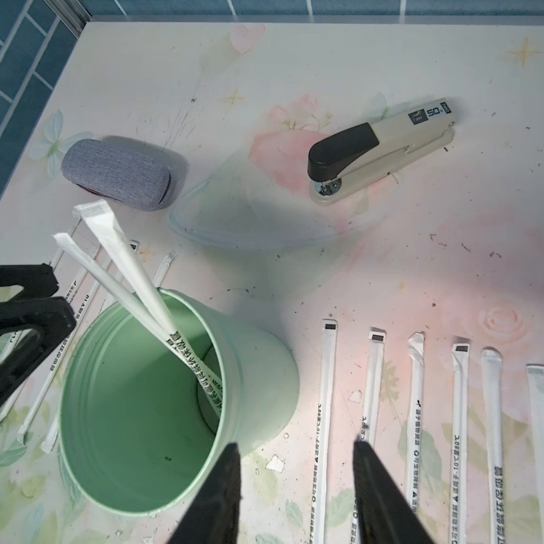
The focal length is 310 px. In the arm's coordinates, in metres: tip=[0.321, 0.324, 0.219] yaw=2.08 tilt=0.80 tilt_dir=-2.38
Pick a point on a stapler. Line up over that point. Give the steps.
Stapler: pixel (365, 152)
Going straight down, the gripper lands at: (346, 407)
Offset right in the picture ≈ 0.033 m
Offset up in the picture ≈ 0.212 m
Picture right, in the arm's axes = (cos(yaw), sin(yaw)) = (cos(2.08), sin(2.08)) = (-0.487, 0.873)
Picture up, in the arm's axes = (-sin(yaw), cos(yaw)) = (-0.873, -0.487)
Move = offset right × picture right + offset up × picture up = 0.033 × (-0.487, 0.873) + 0.212 × (-0.873, -0.487) = (-0.201, -0.074) m
New position = tip + move = (0.321, 0.324) + (-0.201, -0.074) = (0.120, 0.250) m
Length of the move = √((-0.201)² + (-0.074)²) = 0.214 m
Lined up to begin with (within 0.02 m)? 0.214 ≥ 0.02, so no
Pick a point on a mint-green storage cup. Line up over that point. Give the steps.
Mint-green storage cup: pixel (141, 444)
Going straight down, the gripper lands at: (346, 407)
Offset right in the picture ≈ -0.129 m
Offset up in the picture ≈ -0.018 m
Picture right, in the arm's axes = (cos(yaw), sin(yaw)) = (cos(2.08), sin(2.08)) = (-0.487, 0.873)
Picture up, in the arm's axes = (-sin(yaw), cos(yaw)) = (-0.873, -0.487)
Move = offset right × picture right + offset up × picture up = -0.129 × (-0.487, 0.873) + (-0.018) × (-0.873, -0.487) = (0.079, -0.104) m
New position = tip + move = (0.321, 0.324) + (0.079, -0.104) = (0.400, 0.220) m
Length of the move = √(0.079² + (-0.104)²) = 0.131 m
Lined up to begin with (within 0.02 m)? 0.131 ≥ 0.02, so no
